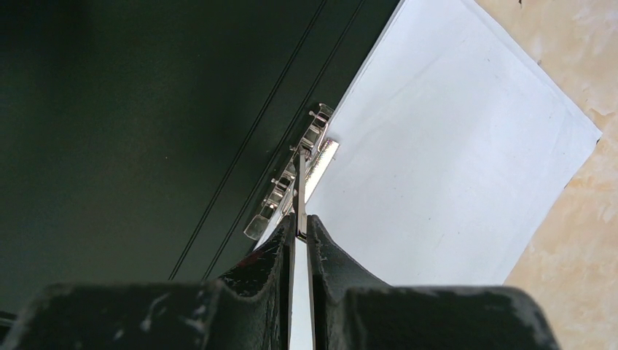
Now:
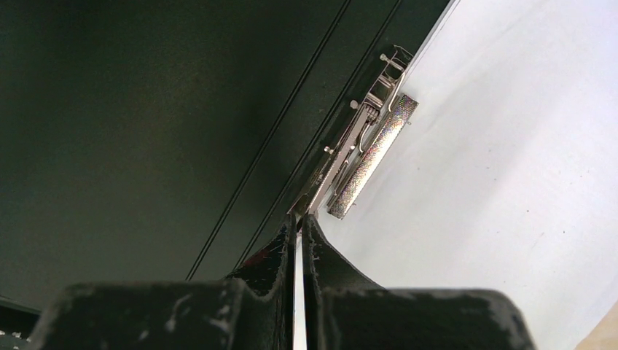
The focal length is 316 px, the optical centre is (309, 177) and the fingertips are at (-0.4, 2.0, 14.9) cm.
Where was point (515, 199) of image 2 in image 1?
[418, 210]
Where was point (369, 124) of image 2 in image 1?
[304, 160]
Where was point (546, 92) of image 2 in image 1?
[433, 133]
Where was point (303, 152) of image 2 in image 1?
[256, 182]
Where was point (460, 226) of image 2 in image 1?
[380, 233]
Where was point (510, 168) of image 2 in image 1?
[412, 187]
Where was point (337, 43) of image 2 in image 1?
[278, 103]
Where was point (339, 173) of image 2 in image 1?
[284, 199]
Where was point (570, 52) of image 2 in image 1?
[447, 106]
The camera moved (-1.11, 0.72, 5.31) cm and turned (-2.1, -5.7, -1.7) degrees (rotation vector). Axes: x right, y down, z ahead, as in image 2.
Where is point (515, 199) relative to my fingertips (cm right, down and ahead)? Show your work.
In image 1: (418, 210)
Lens distortion: small
Without the rotation = (418, 210) rotated by (2.1, 5.7, 1.7) degrees = (453, 203)
Parallax in x = 453 - 515 = -62 px
Pixels from centre = 453 - 309 = 144 px
Depth = (focal length × move right - pixels from centre × move ahead) / parallax = (316 × (-1.11) - 144 × 5.31) / (-62) = (-350.76 - 764.64) / (-62) = -1115.4 / (-62) = 18.0 cm
Right of the camera ≈ 11.9 cm
Down from the camera ≈ 1.3 cm
Offset = (right, down, depth) - fingertips = (11.9, 1.3, 18.0) - (-0.4, 2.0, 14.9) = (12.3, -0.7, 3.1) cm
Between the fingers? no
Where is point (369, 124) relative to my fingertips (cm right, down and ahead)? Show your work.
In image 1: (304, 160)
Lens distortion: small
Without the rotation = (304, 160) rotated by (2.1, 5.7, 1.7) degrees = (336, 149)
Parallax in x = 336 - 369 = -33 px
Pixels from centre = 336 - 309 = 27 px
Depth = (focal length × move right - pixels from centre × move ahead) / parallax = (316 × (-1.11) - 27 × 5.31) / (-33) = (-350.76 - 143.37) / (-33) = -494.13 / (-33) = 15.0 cm
Right of the camera = (x - centre x) × depth / focal length = (369 - 309) × 15.0 / 316 = 2.8 cm
Down from the camera = (y - centre y) × depth / focal length = (124 - 177) × 15.0 / 316 = -2.5 cm
Offset = (right, down, depth) - fingertips = (2.8, -2.5, 15.0) - (-0.4, 2.0, 14.9) = (3.2, -4.5, 0.1) cm
Between the fingers? no
